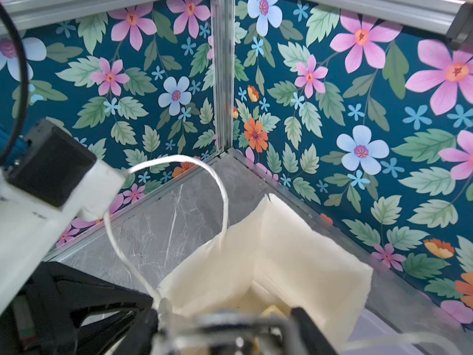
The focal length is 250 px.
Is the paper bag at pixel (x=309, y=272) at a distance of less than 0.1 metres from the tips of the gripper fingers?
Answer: no
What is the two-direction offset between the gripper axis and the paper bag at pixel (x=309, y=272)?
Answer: right: 0.089 metres; down: 0.107 metres
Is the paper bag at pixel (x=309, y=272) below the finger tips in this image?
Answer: no
